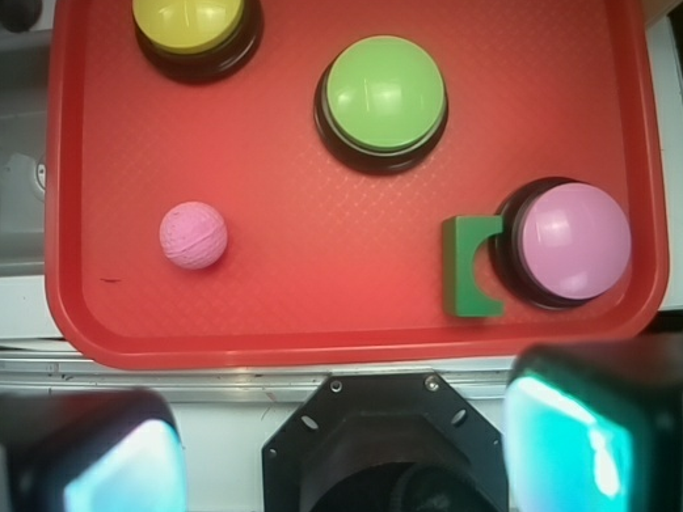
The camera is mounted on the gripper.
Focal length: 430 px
> width of the ball?
Options: 8 centimeters | 6 centimeters | 4 centimeters
4 centimeters
